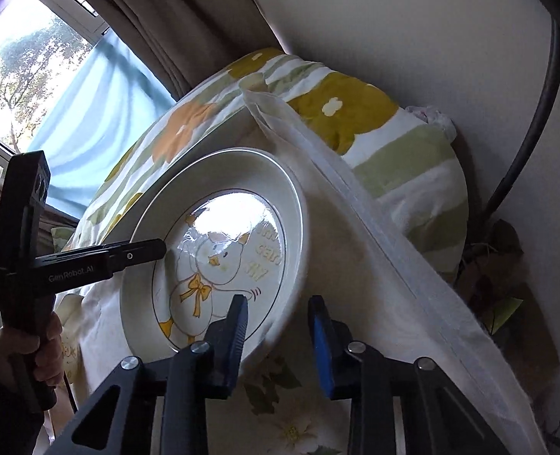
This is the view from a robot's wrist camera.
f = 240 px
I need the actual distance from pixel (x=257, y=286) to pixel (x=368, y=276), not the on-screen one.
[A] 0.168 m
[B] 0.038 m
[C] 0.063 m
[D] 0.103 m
[C]
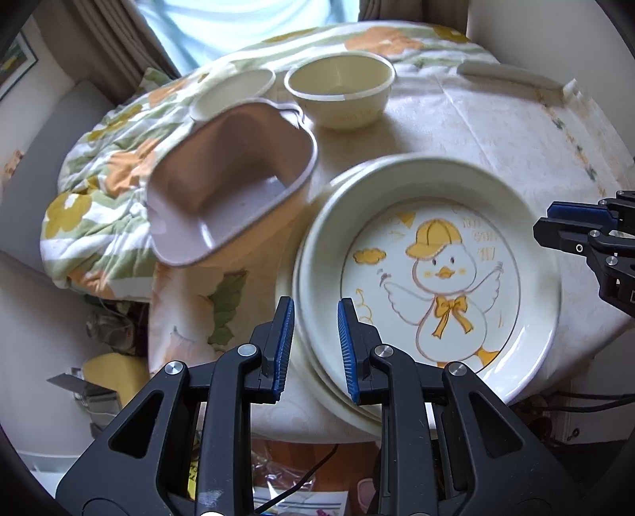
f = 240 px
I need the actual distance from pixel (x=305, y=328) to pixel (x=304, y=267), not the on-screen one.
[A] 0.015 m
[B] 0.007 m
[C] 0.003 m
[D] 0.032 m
[D]
